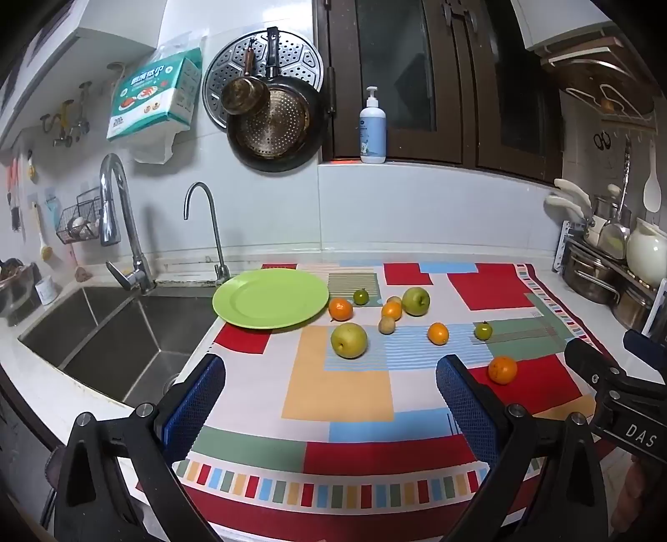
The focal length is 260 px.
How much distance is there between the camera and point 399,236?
23.16 inches

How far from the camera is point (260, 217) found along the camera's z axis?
584 millimetres

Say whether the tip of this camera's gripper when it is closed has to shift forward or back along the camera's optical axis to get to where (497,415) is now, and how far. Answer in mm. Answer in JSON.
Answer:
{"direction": "back", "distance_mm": 70}

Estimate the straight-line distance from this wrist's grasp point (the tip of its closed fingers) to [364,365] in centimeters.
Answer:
21.7

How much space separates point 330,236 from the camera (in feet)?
1.964

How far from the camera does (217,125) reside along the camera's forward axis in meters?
0.477

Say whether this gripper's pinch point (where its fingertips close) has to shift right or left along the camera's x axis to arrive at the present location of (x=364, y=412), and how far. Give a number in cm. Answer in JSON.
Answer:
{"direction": "right", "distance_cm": 3.9}

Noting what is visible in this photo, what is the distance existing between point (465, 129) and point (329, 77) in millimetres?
362

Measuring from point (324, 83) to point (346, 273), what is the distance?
0.442m

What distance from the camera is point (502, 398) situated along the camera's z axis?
0.808ft

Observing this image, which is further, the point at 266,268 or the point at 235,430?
the point at 266,268

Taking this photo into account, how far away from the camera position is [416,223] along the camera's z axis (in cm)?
57.0

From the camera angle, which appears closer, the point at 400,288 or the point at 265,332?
the point at 265,332

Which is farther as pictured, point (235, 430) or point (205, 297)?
point (205, 297)

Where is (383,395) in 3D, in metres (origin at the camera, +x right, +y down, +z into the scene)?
(0.063, 0.134, 0.282)

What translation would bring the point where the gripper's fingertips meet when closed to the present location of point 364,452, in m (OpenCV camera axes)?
(0.035, 0.135, 0.083)

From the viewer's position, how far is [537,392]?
238 millimetres

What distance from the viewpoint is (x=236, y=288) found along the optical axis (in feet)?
1.645

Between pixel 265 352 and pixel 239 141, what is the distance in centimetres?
42.9

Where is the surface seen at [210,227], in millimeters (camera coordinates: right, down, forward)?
(-311, -143, 602)

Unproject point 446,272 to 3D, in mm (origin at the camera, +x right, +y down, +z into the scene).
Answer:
(274, -26, 563)

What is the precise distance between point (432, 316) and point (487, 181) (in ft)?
1.235

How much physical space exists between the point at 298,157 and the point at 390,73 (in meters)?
0.338

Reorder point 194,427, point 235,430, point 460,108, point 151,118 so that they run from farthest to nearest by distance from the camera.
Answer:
1. point 460,108
2. point 151,118
3. point 235,430
4. point 194,427

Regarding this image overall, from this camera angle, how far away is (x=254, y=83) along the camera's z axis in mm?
363

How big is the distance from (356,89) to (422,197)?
31.3 centimetres

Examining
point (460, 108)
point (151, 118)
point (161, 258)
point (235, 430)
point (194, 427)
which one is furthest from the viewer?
point (161, 258)
